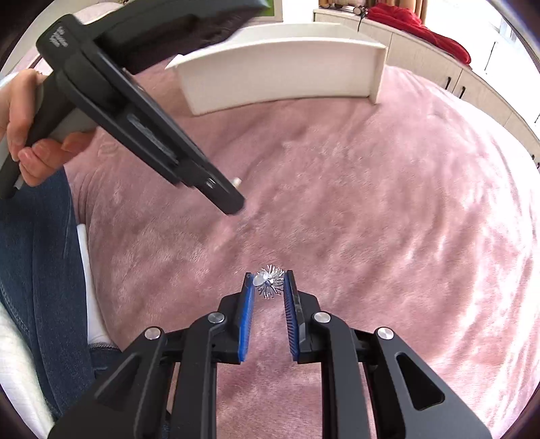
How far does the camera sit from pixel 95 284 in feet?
0.529

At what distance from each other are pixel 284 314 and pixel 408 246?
0.400 ft

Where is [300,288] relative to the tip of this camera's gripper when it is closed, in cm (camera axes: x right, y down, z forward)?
(2.2, 1.1, 1.9)

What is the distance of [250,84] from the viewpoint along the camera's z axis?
234 millimetres

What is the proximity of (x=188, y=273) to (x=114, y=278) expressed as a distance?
0.295ft

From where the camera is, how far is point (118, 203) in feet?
0.651

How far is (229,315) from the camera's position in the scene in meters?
0.084

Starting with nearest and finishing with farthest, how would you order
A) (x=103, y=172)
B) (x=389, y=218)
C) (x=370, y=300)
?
(x=370, y=300) → (x=389, y=218) → (x=103, y=172)

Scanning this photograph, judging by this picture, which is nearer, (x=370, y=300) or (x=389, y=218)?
(x=370, y=300)

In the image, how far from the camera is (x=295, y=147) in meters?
0.215

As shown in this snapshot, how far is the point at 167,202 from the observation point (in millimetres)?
194

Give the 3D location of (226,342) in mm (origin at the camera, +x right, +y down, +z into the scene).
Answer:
(-16, 46, 70)

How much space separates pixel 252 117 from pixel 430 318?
11.70 inches

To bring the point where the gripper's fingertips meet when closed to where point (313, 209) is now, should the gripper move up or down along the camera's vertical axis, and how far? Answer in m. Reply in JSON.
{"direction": "up", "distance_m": 0.049}

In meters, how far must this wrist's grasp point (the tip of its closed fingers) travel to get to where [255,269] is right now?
0.032

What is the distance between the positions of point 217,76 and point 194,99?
0.165 feet

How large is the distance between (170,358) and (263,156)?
0.651ft

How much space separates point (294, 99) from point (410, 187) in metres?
0.201

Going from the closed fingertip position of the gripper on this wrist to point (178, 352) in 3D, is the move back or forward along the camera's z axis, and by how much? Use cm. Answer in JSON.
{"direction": "back", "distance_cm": 6.9}

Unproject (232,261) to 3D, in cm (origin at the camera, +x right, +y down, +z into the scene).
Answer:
(-3.0, 3.0, 16.4)

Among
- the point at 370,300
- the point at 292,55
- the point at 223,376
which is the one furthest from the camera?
the point at 292,55

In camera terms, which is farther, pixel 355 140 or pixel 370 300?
pixel 355 140

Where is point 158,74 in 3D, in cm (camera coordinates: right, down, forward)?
(-29.9, -40.4, 38.8)

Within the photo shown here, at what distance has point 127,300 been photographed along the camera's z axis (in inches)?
5.97

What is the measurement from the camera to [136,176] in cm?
21.5

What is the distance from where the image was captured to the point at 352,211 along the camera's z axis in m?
0.173

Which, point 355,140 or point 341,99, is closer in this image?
point 355,140
